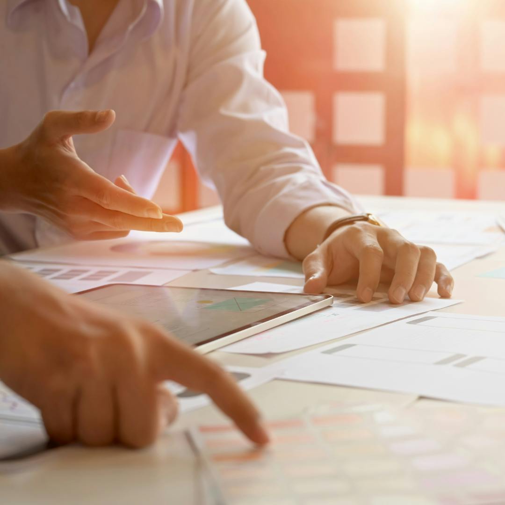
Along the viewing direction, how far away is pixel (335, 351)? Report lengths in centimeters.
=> approx. 80.5 centimeters
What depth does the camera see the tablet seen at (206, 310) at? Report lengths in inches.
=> approx. 35.1 inches
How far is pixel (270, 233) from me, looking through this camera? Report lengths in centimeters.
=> approx. 118.3 centimeters
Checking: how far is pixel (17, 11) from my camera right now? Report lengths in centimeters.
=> approx. 132.4 centimeters
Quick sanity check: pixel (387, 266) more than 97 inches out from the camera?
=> no
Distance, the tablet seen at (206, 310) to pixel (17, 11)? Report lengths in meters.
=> approx. 0.600 meters
